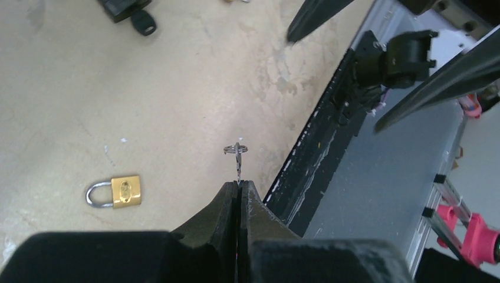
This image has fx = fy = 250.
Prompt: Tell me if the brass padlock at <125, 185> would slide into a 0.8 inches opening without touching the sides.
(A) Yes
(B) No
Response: (B) No

